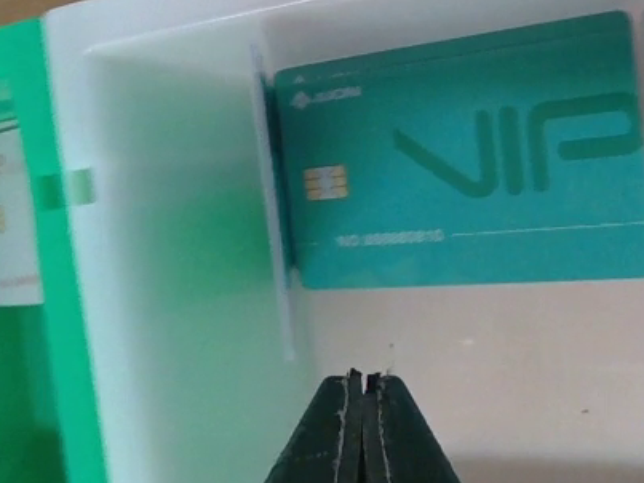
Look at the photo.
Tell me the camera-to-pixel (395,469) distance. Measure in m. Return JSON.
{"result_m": 0.067}
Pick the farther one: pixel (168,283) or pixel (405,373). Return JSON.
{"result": "pixel (405,373)"}
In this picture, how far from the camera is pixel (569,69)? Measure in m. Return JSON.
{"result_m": 0.128}
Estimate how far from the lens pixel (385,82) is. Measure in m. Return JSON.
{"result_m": 0.146}
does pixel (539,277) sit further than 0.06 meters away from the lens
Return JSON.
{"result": true}
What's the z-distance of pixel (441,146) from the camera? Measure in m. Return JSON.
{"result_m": 0.142}
